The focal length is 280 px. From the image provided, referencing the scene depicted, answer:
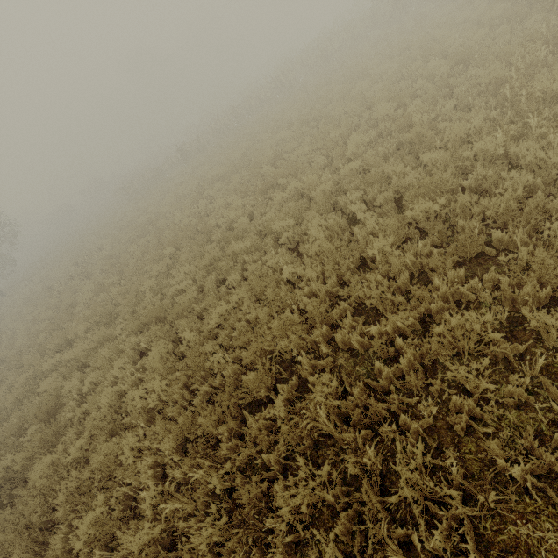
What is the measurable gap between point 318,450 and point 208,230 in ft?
27.5

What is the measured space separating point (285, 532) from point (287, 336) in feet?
8.63

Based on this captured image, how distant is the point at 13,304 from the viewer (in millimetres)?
21656

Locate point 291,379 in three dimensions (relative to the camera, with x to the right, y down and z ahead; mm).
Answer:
(207, 1657, 4634)

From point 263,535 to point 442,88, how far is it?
38.0ft

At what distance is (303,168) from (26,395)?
1157cm

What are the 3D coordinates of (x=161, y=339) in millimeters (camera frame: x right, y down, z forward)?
(-2834, 1450, 6771)

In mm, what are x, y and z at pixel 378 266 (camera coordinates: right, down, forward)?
(1820, -234, 5148)

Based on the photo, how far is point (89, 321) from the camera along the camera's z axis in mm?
9881

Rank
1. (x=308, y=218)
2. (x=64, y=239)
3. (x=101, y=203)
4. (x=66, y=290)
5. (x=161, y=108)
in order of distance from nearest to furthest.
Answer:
(x=308, y=218) < (x=66, y=290) < (x=64, y=239) < (x=101, y=203) < (x=161, y=108)

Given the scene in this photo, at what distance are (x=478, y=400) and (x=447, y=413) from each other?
371mm

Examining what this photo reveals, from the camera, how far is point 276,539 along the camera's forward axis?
2954 mm

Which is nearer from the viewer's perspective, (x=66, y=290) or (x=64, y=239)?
(x=66, y=290)

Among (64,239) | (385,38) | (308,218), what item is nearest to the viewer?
(308,218)

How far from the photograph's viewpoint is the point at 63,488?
4674 millimetres

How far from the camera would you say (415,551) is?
8.69 feet

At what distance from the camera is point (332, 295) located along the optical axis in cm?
538

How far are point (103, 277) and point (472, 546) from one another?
1398 centimetres

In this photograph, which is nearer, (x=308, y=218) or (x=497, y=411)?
(x=497, y=411)

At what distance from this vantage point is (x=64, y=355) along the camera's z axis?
9.07m

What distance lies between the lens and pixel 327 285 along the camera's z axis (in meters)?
5.25

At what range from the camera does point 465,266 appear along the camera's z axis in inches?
174

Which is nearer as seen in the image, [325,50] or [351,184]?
[351,184]
